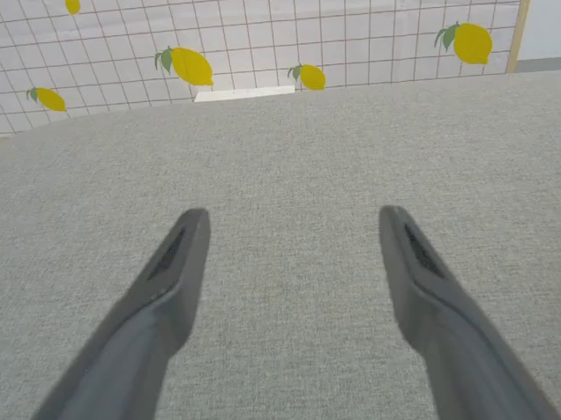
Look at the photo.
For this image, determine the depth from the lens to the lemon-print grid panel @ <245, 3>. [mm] It's about 832 mm away.
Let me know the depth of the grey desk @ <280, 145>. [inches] 13.4 in or so.
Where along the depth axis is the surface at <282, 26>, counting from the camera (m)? 0.863 m or so.
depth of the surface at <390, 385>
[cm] Estimated at 19.0 cm.
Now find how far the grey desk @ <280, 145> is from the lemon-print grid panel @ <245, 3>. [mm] I'd say 612 mm.
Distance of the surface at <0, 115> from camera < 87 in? yes
